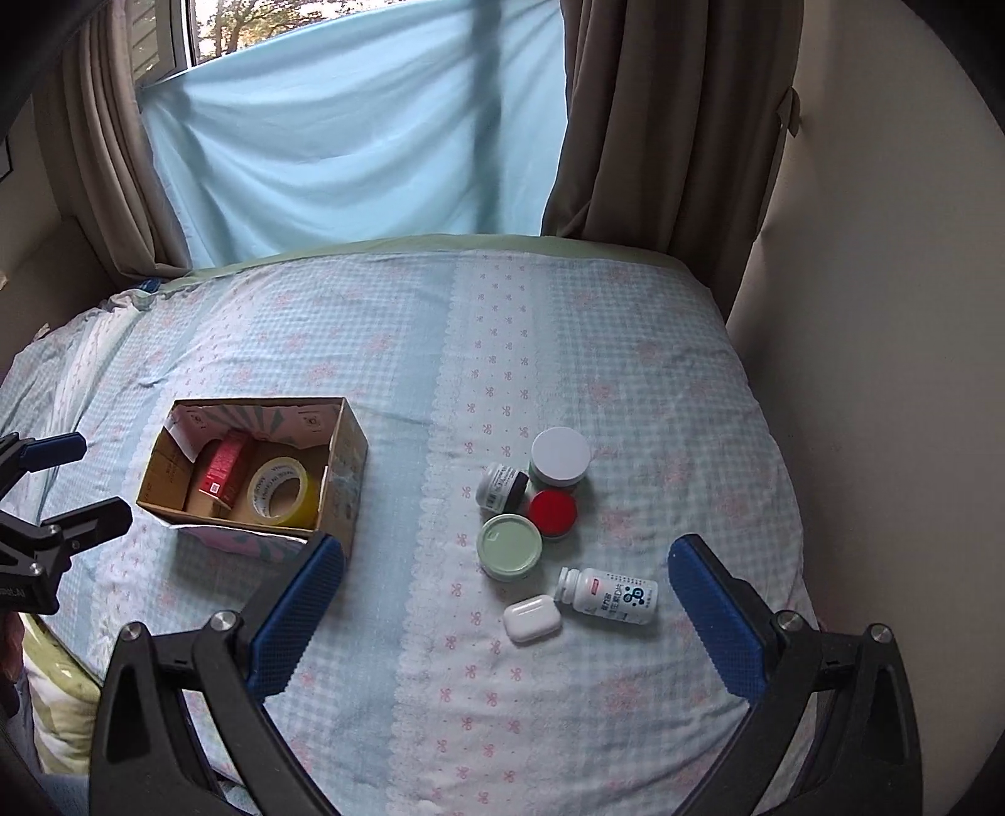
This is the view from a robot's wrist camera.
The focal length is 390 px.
To have a horizontal scan of the image reach the yellow tape roll before the white lid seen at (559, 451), should it begin at the left or right edge?
[a] left [b] right
a
Scanning the photo from the right edge inward, does the white supplement bottle seen at (598, 593) show up earlier than the yellow tape roll?
[a] yes [b] no
a
Would nudging the camera rightward bring the cardboard box seen at (319, 432) closer to the middle of the view?
[a] yes [b] no
b
